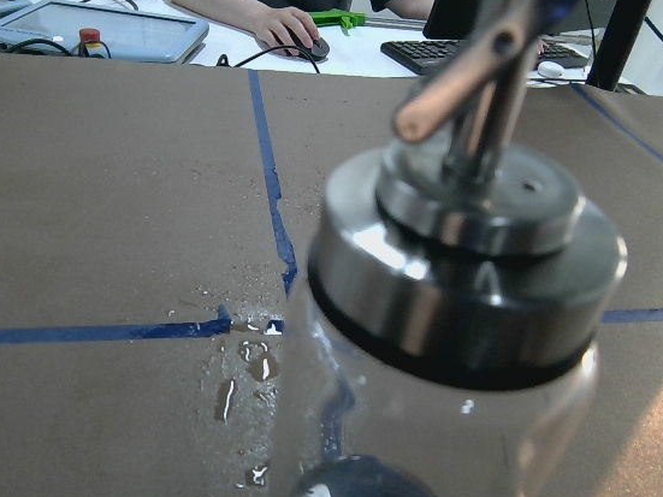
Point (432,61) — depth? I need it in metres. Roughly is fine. 1.01 m
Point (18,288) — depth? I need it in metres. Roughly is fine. 0.29 m
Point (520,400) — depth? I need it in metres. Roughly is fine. 0.14 m
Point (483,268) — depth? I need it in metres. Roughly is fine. 0.09 m
